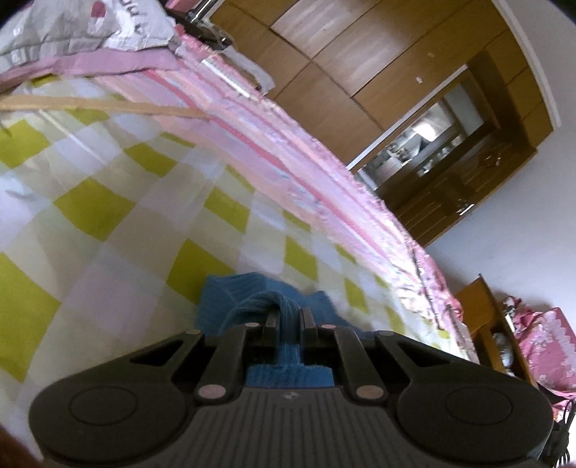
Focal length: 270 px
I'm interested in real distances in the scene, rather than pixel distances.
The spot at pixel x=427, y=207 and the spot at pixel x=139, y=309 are 3.042m apart.
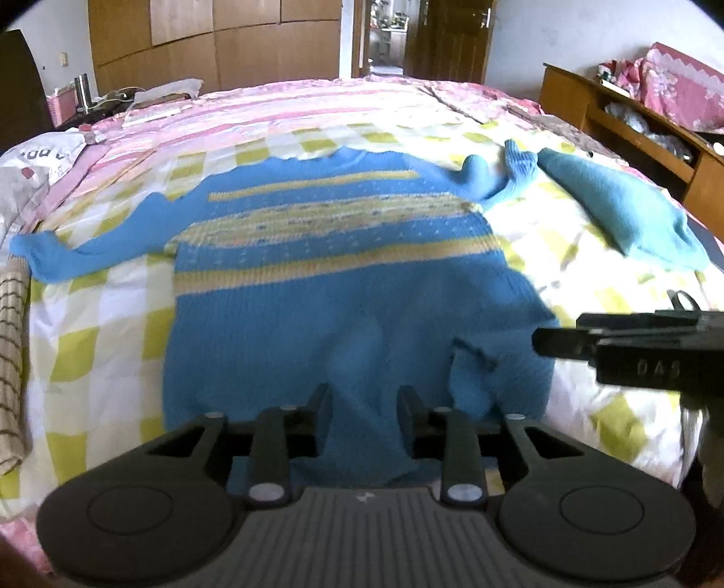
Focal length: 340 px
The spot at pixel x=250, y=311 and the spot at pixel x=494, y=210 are 0.329m apart.
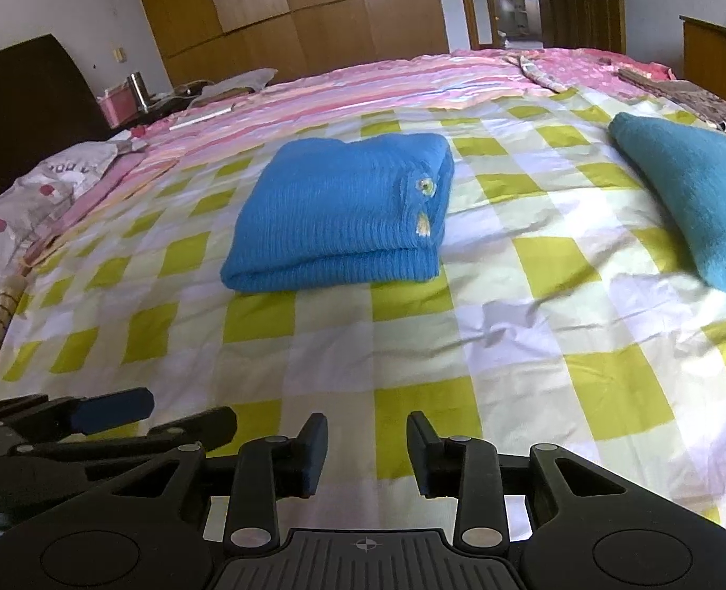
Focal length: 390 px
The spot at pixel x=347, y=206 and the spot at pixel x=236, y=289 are 0.109m apart.
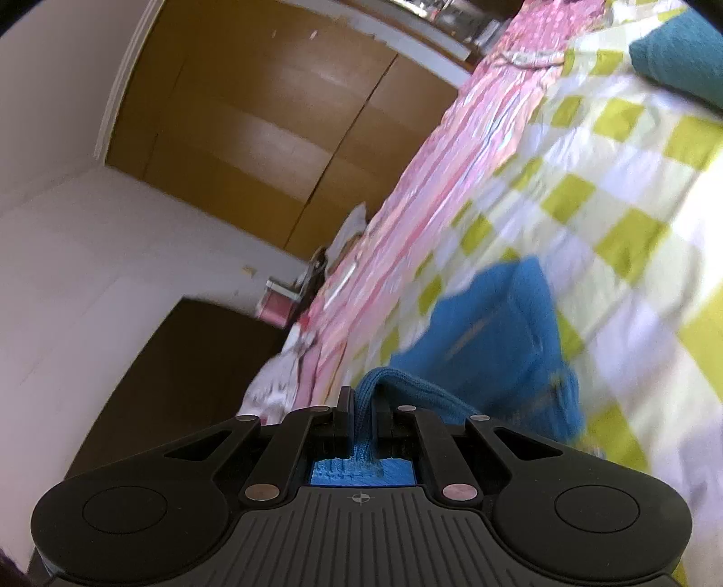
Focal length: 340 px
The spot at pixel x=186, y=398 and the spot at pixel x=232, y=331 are 0.451m apart.
